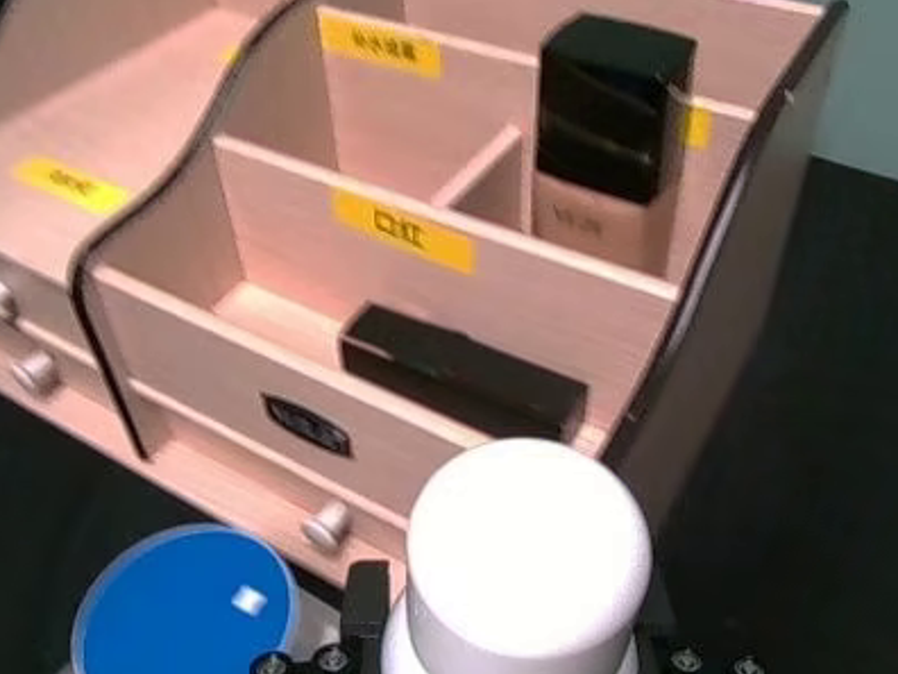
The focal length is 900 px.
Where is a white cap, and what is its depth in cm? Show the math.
Pixel: (529, 552)
Opposite edges: (408, 540), (636, 616)
Apparent size = sqrt((636 - 408)^2 + (616 - 540)^2) = 240 px
True size ≈ 3.2 cm
Distance = focal length * true size / apparent size = 900 * 3.2 / 240 = 12.0 cm
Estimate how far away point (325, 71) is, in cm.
32.4
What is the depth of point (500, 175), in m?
0.291
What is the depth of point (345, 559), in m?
0.282
